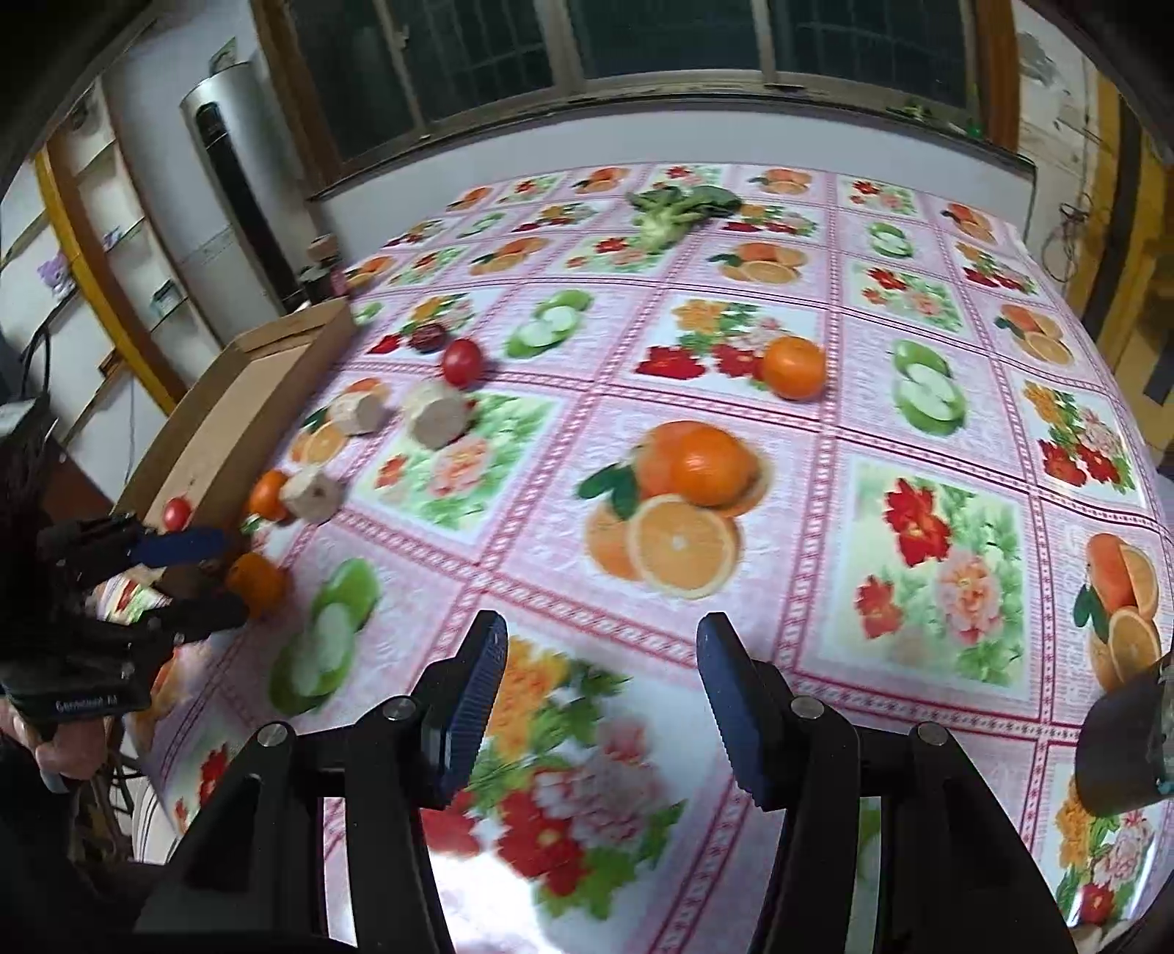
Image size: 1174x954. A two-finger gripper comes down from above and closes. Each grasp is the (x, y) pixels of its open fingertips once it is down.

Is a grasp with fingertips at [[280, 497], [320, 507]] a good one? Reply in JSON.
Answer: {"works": false, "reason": "too_narrow"}

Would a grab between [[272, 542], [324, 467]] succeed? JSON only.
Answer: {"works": true}

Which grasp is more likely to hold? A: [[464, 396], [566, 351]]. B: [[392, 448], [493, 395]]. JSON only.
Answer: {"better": "B", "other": "misses"}

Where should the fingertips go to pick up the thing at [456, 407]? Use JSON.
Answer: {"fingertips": [[395, 454], [484, 394]]}

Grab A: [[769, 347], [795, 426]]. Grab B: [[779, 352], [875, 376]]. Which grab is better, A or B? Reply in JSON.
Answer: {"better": "A", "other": "slips"}

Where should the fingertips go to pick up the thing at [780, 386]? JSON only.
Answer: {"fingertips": [[739, 373], [844, 393]]}

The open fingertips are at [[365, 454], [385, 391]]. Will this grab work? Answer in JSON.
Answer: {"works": true}

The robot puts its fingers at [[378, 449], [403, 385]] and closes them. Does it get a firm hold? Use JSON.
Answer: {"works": false, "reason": "slips"}

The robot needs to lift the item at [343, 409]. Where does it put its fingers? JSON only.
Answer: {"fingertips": [[321, 458], [408, 390]]}

